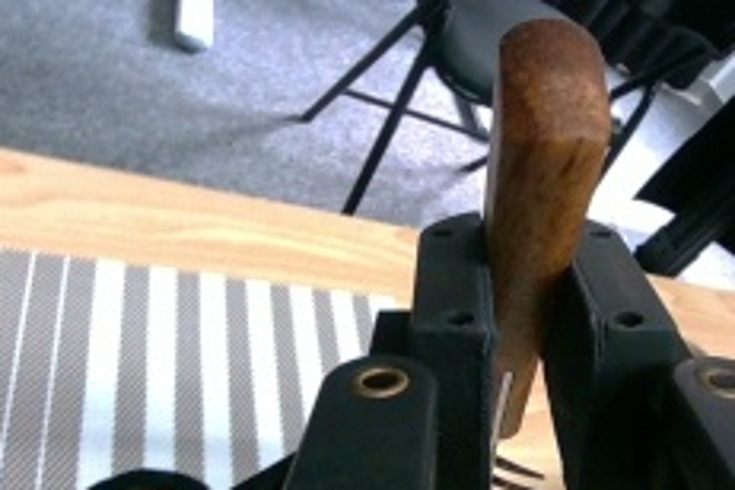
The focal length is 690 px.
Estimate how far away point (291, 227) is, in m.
0.38
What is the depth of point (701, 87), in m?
2.91
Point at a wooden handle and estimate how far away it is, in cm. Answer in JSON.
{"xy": [555, 119], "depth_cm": 7.8}
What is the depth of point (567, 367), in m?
0.09
